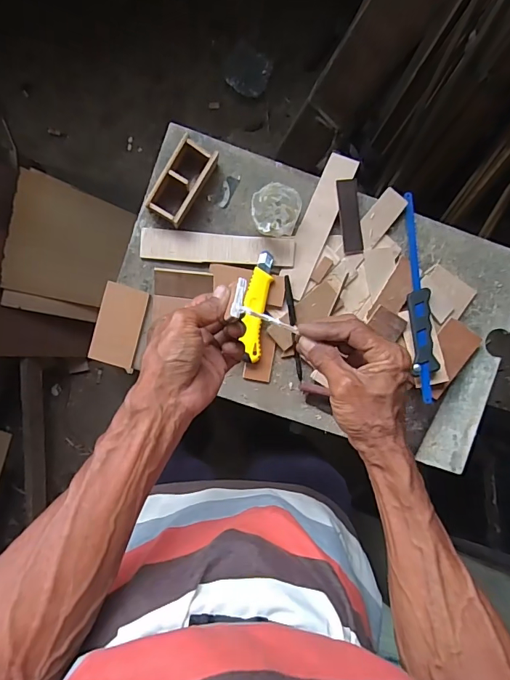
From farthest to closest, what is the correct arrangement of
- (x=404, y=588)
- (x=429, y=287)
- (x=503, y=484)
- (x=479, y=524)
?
(x=479, y=524) → (x=503, y=484) → (x=429, y=287) → (x=404, y=588)

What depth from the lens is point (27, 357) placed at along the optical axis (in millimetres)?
1004

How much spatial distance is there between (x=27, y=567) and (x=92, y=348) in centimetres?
36.2

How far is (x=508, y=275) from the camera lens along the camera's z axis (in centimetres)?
64.8

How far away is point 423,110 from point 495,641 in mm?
901

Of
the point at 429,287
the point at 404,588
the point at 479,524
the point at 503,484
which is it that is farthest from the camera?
the point at 479,524

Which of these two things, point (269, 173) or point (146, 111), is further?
point (146, 111)

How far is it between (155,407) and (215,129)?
1.050 metres

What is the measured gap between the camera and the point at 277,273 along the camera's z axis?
61.8 cm

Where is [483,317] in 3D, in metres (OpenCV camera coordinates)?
(0.342, -0.033, 0.652)

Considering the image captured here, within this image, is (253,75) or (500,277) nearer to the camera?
(500,277)

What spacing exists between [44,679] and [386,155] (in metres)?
1.145

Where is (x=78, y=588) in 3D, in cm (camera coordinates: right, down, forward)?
(-11.7, 16.6, 29.0)

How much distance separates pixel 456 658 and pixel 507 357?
110.7cm

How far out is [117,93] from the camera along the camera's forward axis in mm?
1149

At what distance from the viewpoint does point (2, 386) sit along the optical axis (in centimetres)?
107.5

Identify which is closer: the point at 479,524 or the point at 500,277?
the point at 500,277

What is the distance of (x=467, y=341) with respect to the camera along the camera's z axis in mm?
637

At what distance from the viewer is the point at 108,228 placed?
1080 mm

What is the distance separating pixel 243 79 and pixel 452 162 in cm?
57.4

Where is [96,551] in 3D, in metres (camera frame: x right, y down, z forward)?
(-0.109, 0.146, 0.300)

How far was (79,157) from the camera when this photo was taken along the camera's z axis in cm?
117.2

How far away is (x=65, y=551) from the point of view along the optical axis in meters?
0.291
